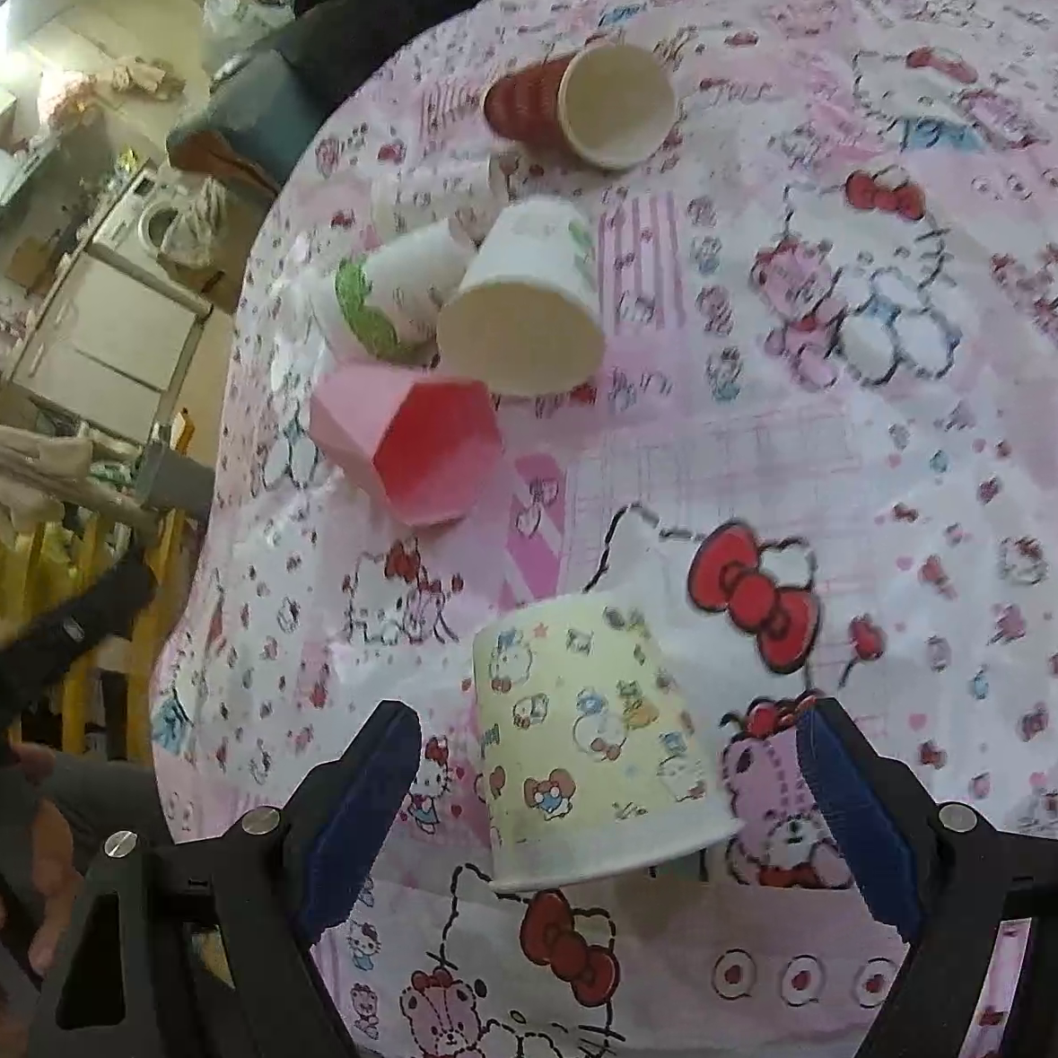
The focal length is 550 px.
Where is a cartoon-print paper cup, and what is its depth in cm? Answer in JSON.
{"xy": [602, 778], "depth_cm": 11.8}
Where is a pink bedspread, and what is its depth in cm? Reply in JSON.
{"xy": [971, 275], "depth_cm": 17.8}
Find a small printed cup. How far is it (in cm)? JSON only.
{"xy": [518, 328], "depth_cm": 20.6}
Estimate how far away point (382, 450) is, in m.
0.20
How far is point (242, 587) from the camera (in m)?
0.28
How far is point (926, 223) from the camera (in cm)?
19.2
